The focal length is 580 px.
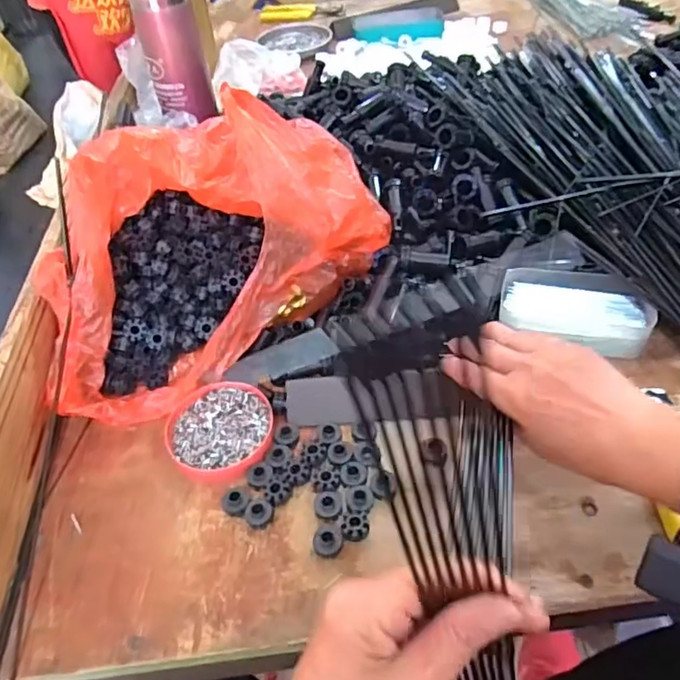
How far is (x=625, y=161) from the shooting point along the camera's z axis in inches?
20.88

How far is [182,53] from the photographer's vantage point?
0.653m

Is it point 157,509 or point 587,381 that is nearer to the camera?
point 587,381

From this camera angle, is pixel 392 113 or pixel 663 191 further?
pixel 392 113

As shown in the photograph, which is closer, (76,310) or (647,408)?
(647,408)

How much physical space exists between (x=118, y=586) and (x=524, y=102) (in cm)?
60.3

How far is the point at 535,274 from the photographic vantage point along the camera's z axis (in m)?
0.516

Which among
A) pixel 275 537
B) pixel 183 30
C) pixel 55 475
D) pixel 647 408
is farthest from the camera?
pixel 183 30

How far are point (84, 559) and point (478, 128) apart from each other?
0.542 meters

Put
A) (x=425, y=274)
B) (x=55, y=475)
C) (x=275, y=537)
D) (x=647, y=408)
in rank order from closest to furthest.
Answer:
(x=647, y=408) → (x=275, y=537) → (x=55, y=475) → (x=425, y=274)

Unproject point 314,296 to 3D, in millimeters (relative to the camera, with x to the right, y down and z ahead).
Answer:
(-22, -37, 495)

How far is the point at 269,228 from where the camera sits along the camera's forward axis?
1.440 ft

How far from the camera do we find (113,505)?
0.422 metres

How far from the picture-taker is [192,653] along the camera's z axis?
344mm

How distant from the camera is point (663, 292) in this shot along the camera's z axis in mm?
461

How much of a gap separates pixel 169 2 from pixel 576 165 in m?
0.458

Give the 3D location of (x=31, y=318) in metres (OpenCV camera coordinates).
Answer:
(-0.241, -0.017, 0.450)

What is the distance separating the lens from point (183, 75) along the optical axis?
0.665m

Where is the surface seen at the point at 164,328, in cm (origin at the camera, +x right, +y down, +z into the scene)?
(-15.1, -1.0, 49.8)

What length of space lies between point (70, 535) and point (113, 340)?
0.158m

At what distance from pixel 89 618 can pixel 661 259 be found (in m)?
0.500

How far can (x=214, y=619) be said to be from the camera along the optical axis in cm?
35.7

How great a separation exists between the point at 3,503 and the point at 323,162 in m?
0.338
